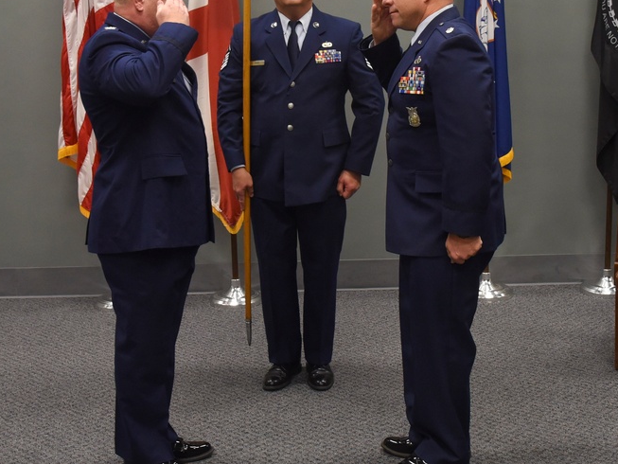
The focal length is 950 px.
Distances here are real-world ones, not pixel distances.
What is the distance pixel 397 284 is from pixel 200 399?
1.82 m

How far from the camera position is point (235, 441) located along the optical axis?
10.1 feet

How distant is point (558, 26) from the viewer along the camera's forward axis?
4.78 m

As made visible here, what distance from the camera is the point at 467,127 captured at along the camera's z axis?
8.00ft

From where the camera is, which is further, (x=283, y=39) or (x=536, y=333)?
(x=536, y=333)

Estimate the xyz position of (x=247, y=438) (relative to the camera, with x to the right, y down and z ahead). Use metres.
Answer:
(-0.20, 0.67, 3.11)

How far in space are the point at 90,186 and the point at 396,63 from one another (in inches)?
85.8

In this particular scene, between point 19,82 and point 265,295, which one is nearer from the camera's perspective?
point 265,295

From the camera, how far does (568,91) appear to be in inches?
190

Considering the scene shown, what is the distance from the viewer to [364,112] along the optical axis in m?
3.48

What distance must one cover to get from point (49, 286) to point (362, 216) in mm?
1662

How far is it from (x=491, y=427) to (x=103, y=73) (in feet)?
5.50

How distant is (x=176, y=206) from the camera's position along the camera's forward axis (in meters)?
2.65

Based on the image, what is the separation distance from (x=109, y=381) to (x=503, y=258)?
224 cm

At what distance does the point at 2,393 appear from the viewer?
11.8ft

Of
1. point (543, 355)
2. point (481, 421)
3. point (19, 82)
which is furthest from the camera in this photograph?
point (19, 82)

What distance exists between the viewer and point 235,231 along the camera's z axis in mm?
4628

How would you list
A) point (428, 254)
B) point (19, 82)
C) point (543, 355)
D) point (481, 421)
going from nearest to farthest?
1. point (428, 254)
2. point (481, 421)
3. point (543, 355)
4. point (19, 82)

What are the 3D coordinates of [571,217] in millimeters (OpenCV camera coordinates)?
(1386, -77, 4962)

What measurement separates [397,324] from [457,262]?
1.87 metres

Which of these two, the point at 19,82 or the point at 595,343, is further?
the point at 19,82

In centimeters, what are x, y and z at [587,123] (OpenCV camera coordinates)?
(145, -56, 487)

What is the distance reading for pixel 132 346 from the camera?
2.70m
